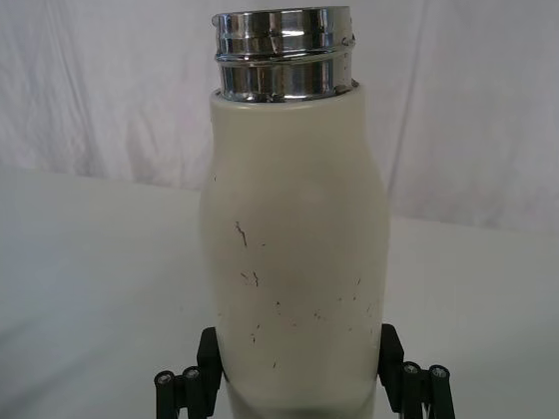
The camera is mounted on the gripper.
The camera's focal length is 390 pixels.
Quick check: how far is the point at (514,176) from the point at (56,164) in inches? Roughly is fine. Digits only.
30
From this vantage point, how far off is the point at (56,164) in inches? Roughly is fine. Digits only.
29
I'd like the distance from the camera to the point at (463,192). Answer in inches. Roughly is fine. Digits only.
19
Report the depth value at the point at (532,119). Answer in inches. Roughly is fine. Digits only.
16
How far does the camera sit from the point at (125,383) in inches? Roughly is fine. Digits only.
11
